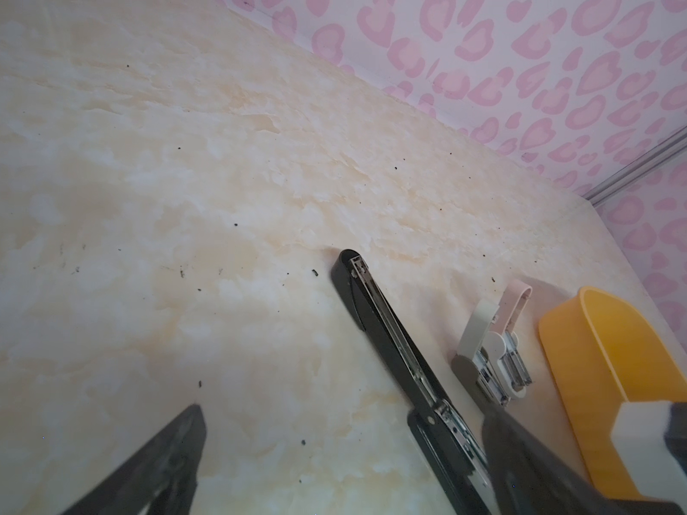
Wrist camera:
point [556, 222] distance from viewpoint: 59.1cm.
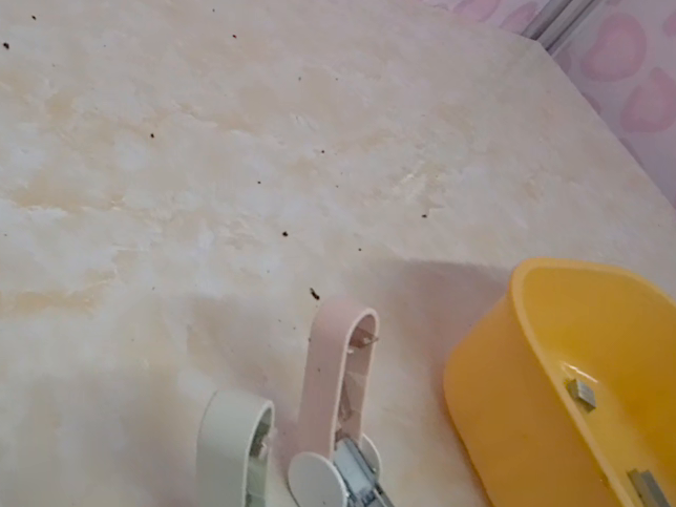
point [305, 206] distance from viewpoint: 40.3cm.
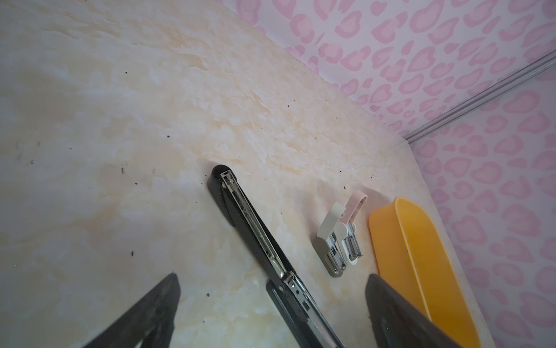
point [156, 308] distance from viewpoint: 7.6cm.
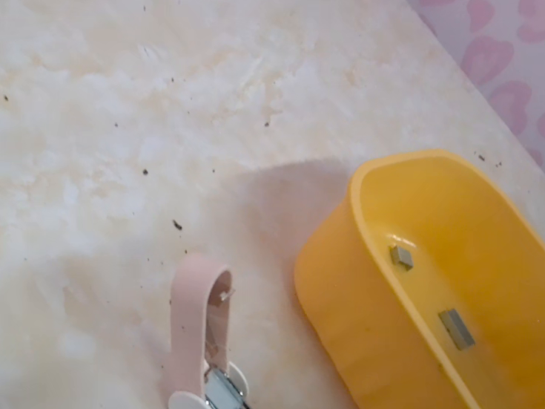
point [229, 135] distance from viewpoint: 35.8cm.
